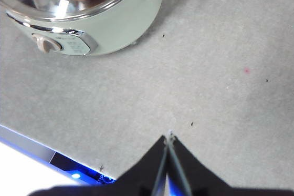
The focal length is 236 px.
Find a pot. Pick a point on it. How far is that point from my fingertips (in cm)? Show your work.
Where the fingertips would meet: pixel (170, 140), depth ≈ 13.4 cm
Pot: pixel (99, 28), depth ≈ 31.7 cm
Ahead = object depth − fingertip depth = 31.7 − 13.4 = 18.3 cm
Right of the fingertips ≈ -9.6 cm
Down from the fingertips ≈ -11.5 cm
Distance = √(ahead² + right² + down²) = √(18.3² + (-9.6)² + (-11.5)²) = 23.6 cm
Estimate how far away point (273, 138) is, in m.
0.391
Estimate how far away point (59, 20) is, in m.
0.287
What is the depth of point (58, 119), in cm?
40.3
